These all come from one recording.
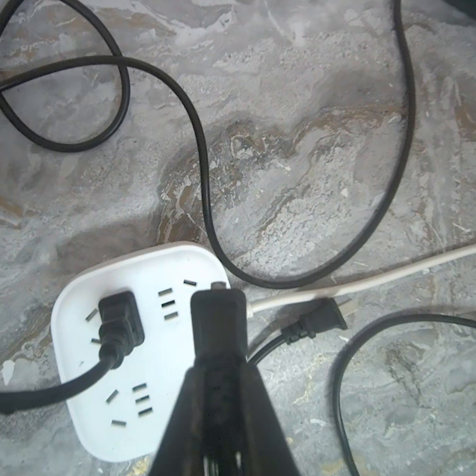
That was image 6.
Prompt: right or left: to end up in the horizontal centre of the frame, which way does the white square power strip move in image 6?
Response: Right.

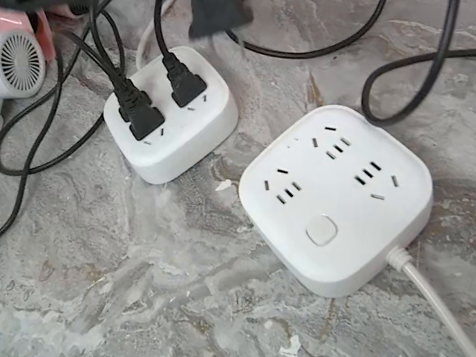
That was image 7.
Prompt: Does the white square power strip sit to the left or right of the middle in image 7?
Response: Right.

